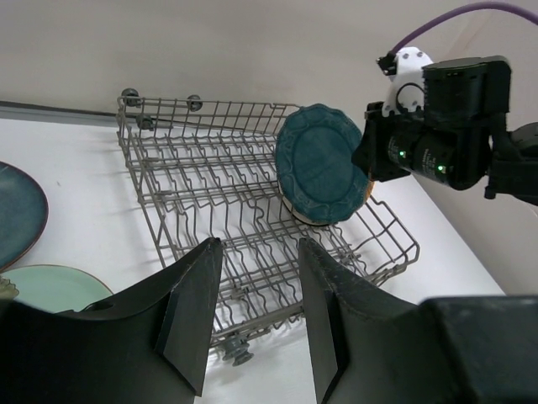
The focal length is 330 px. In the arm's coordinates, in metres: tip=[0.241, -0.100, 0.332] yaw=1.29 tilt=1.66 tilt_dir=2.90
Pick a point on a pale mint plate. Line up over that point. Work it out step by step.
Pale mint plate: pixel (51, 288)
Where the gripper would land: below the image
Offset right in the image ≈ -0.166 m
Offset up in the image ≈ 0.115 m
Image right, in the arm's axes = (cos(yaw), sin(yaw)) = (cos(1.29), sin(1.29)) = (0.277, 0.961)
Image up, in the arm's axes = (-sin(yaw), cos(yaw)) = (-0.961, 0.277)
Move = offset right × image right + offset up × image up = -0.166 × (0.277, 0.961) + 0.115 × (-0.961, 0.277) = (-0.156, -0.128) m
Goal = tip + move = (0.241, -0.100) + (-0.156, -0.128) = (0.085, -0.228) m
Length of the move = √((-0.156)² + (-0.128)²) = 0.202 m
Already lined up (within 0.02 m)? 0.202 ≥ 0.02, so no
